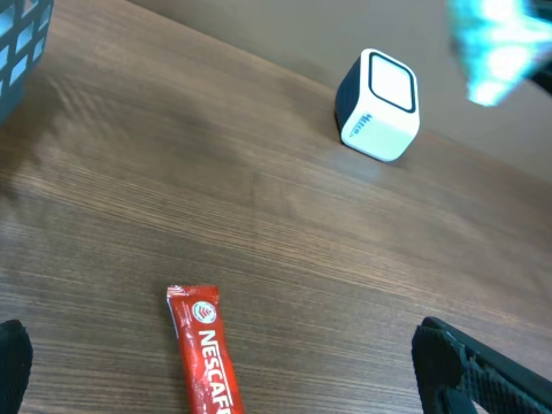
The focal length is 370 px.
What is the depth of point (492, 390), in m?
0.067
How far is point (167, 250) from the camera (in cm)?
25.4
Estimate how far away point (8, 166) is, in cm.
24.7
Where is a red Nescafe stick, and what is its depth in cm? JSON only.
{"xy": [214, 395], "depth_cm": 18.8}
